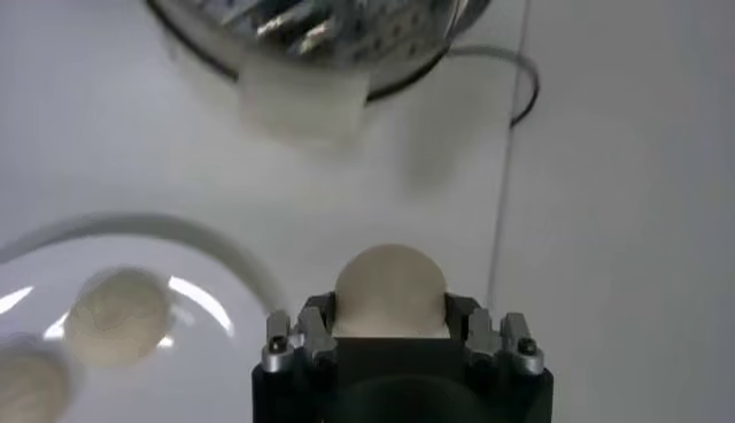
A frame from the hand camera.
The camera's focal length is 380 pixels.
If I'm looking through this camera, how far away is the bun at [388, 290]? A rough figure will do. Approx. 23 centimeters.
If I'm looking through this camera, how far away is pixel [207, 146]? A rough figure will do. Approx. 42 centimeters.
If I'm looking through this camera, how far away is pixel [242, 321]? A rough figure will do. Approx. 39 centimeters.
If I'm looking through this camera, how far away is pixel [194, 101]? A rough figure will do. Approx. 42 centimeters.
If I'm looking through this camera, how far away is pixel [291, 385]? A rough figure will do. Approx. 14 centimeters.
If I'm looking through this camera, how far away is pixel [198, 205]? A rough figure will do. Approx. 41 centimeters.
